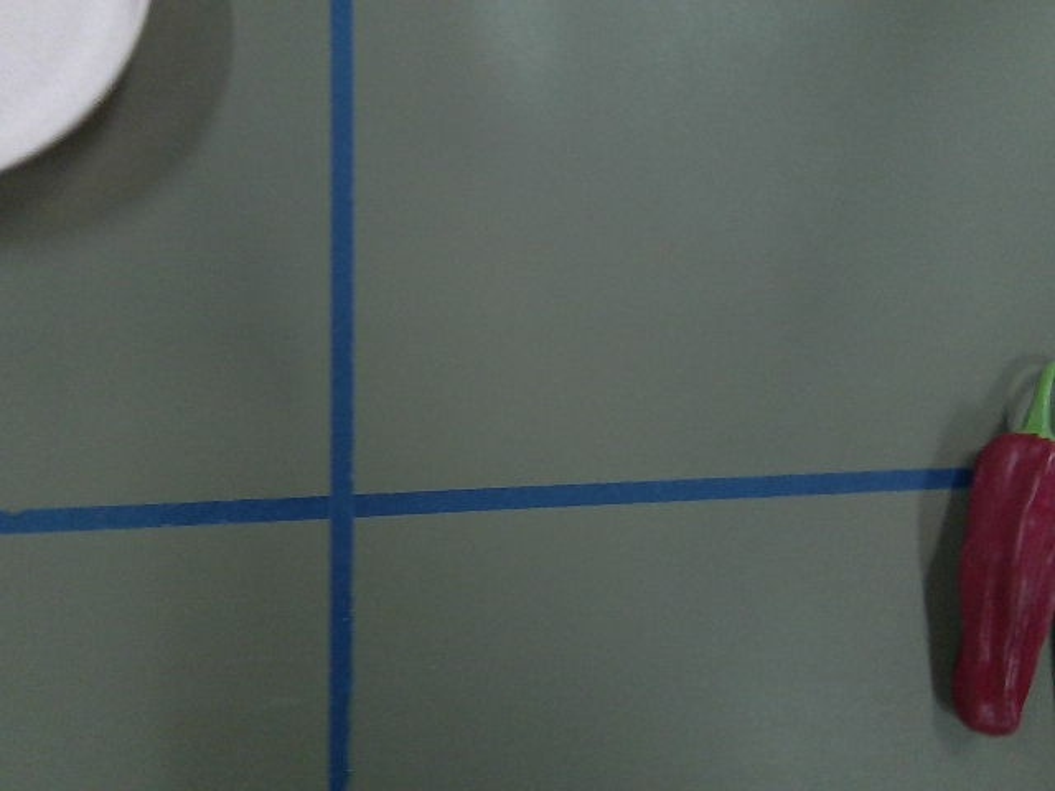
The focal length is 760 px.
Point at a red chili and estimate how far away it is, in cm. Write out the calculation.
Location: (1009, 544)
Endpoints: (999, 734), (1016, 433)
Size in the image = sqrt((1016 - 999)^2 + (734 - 433)^2) = 301 px
Real size ≈ 14.0 cm
Distance = focal length * real size / size in the image = 760 * 14.0 / 301 = 35.3 cm
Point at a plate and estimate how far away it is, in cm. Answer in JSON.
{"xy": [63, 48], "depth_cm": 33.0}
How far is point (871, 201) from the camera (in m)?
0.38
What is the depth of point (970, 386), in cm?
37.7
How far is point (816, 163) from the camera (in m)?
0.37
